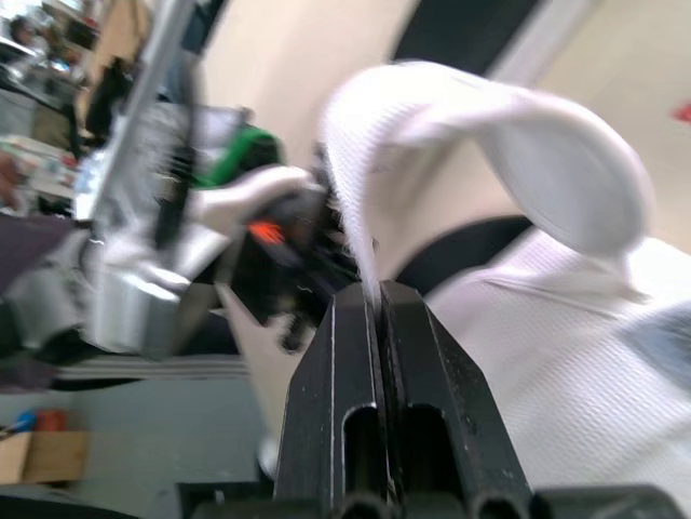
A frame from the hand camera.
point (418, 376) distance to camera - 2.6 inches.
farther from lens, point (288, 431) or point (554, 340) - Point (554, 340).
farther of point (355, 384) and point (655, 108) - Point (655, 108).
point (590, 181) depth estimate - 3.5 inches.
